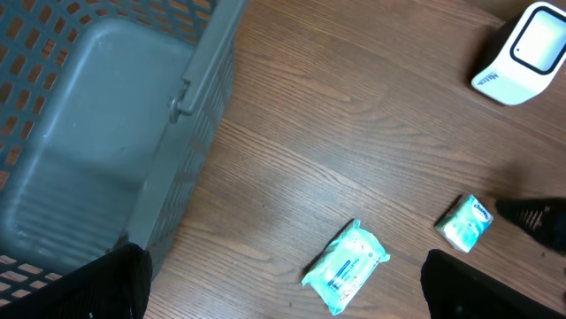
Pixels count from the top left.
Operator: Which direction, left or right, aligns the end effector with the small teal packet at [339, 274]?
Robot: Right
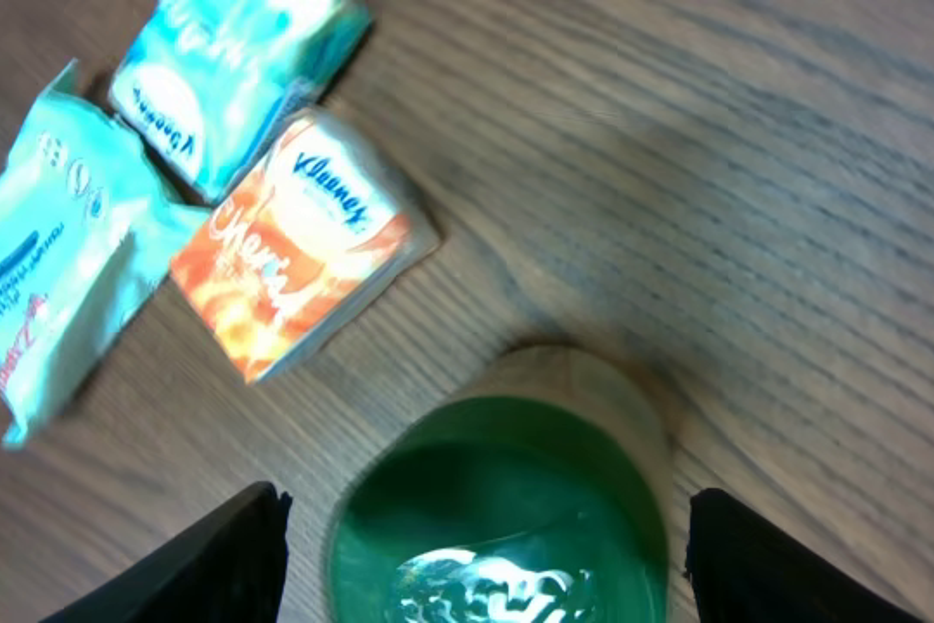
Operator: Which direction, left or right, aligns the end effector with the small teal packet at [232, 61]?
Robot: Left
